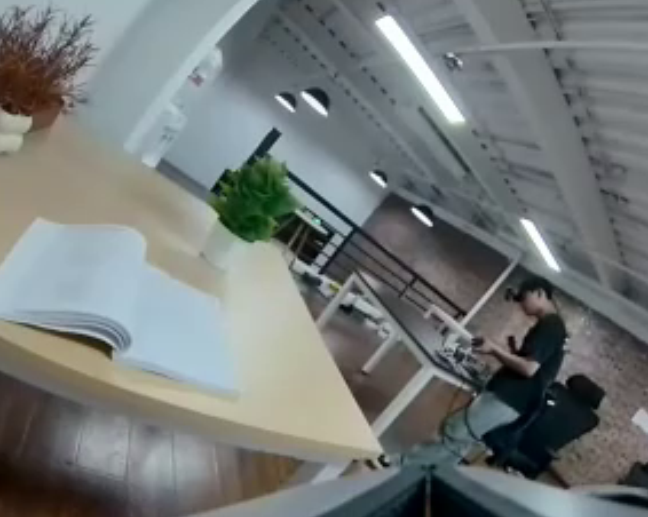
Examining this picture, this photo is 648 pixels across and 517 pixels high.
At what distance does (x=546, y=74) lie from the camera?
2.143 meters

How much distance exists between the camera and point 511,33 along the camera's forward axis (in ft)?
6.480

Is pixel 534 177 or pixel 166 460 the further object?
pixel 534 177

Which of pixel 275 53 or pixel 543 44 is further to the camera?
pixel 275 53

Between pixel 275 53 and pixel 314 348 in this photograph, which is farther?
pixel 275 53

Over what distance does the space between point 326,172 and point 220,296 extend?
15.392ft

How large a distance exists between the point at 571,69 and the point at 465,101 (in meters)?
1.607

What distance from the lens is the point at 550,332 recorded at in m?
1.506

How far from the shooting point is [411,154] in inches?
189.57

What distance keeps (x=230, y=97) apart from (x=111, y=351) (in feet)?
17.901

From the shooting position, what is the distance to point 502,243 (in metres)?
4.336

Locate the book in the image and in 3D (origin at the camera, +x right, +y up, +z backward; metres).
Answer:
(117,305), at (-0.251, -0.051, -0.417)

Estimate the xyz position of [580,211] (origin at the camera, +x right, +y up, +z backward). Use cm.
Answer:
(246.0, 53.3, -278.1)

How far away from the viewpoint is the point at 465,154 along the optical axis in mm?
4073

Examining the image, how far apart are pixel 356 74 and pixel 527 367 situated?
4.787 meters

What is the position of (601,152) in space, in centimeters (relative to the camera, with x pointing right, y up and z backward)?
(234.0, 103.0, -236.0)

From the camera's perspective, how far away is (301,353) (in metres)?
0.765

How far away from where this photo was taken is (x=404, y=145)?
482.0cm
